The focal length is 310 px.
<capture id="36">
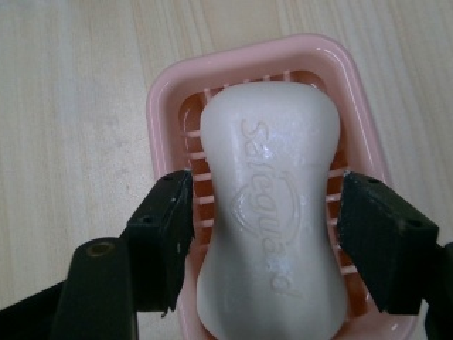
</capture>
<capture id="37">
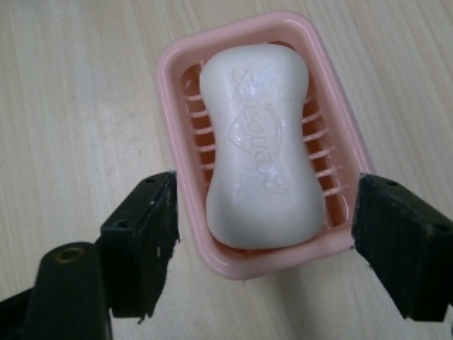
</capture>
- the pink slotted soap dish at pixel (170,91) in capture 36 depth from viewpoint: 12.3 cm
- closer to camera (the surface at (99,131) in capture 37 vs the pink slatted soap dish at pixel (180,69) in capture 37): the pink slatted soap dish at pixel (180,69) in capture 37
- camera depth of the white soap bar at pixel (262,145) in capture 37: 12.6 cm
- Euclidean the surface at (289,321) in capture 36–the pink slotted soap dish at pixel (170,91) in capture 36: 9.3 cm
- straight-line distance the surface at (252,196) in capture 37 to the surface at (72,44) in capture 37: 16.5 cm
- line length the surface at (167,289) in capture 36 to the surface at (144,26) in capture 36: 14.5 cm
